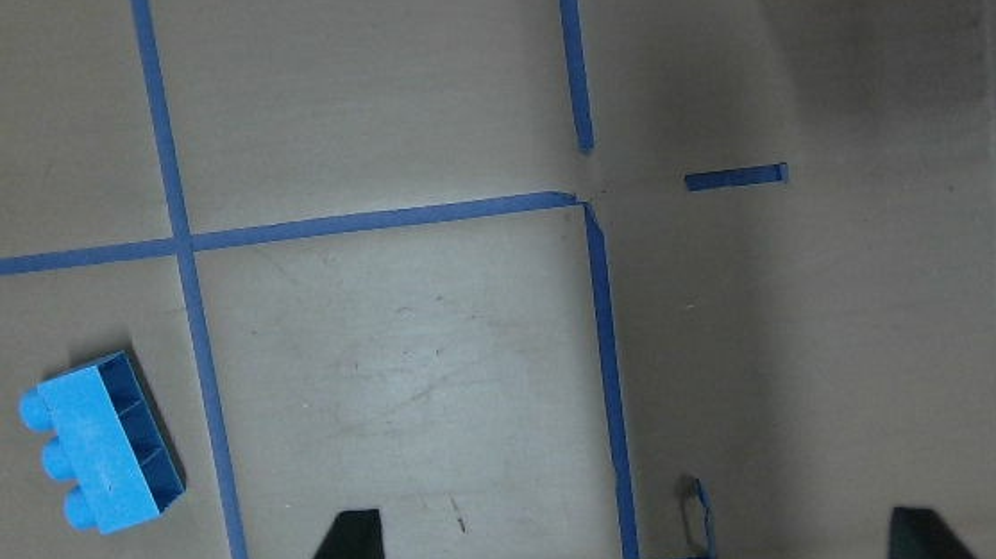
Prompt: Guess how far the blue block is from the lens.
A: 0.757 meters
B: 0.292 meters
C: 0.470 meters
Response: C: 0.470 meters

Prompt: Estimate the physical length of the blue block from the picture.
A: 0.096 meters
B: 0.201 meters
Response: A: 0.096 meters

